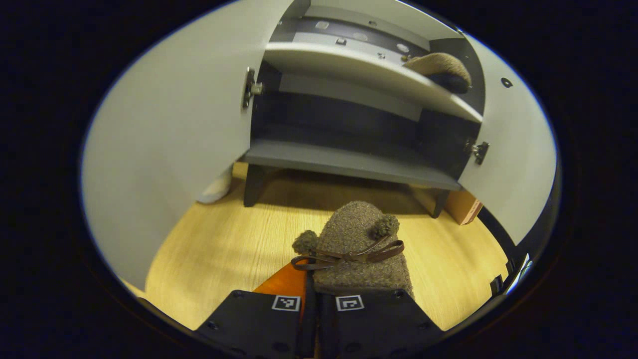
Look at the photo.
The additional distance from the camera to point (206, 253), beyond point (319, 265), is 8.8 cm.
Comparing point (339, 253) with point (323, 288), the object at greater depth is point (339, 253).
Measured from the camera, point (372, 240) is 11.3 cm away.
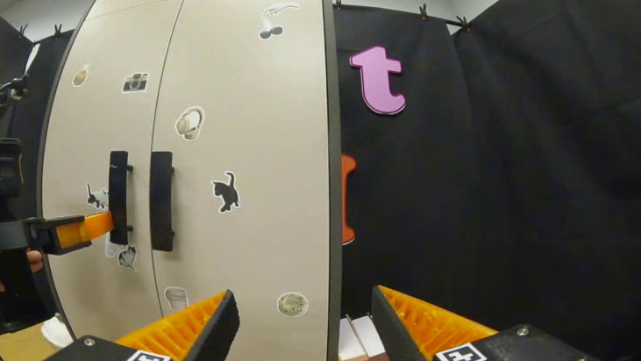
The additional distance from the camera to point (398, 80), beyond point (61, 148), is 55.9 cm.
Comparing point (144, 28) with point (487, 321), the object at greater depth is point (487, 321).
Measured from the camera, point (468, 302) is 79.8 cm away.
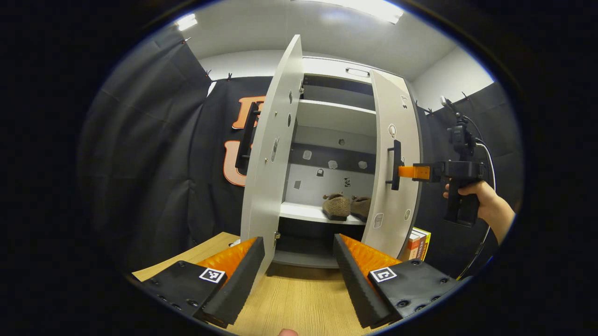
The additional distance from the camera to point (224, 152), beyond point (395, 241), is 57.2 cm.
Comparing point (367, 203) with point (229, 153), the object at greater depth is point (229, 153).
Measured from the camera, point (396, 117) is 39.2 cm away.
